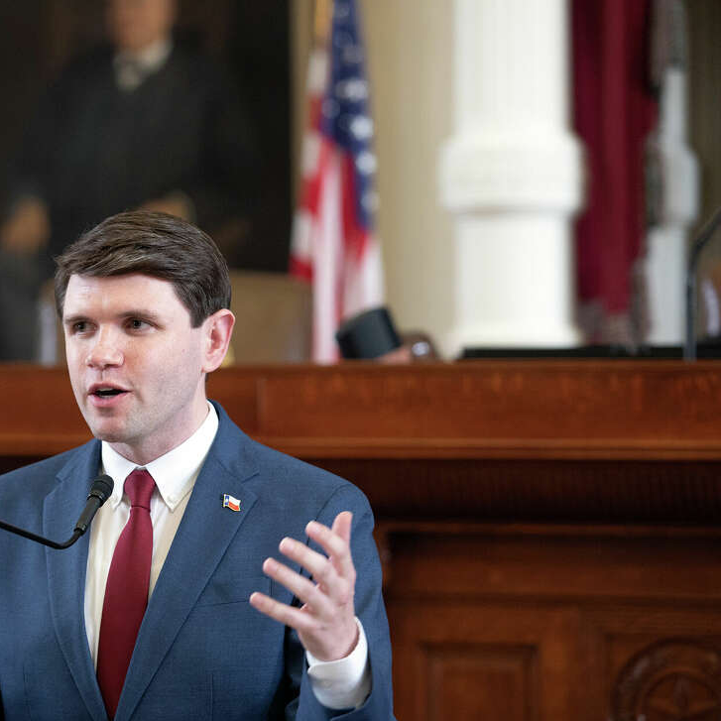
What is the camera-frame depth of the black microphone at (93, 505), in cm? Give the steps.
Opposite edges: (106, 474), (80, 536)
Real span across the line of sight ≈ 8.8 cm
Apparent span = √((106 - 80)² + (536 - 474)²) = 67 px
Focal length ≈ 2770 px
Distance from the camera = focal length · real span / apparent span = 2770 · 8.8 / 67 = 363.8 cm
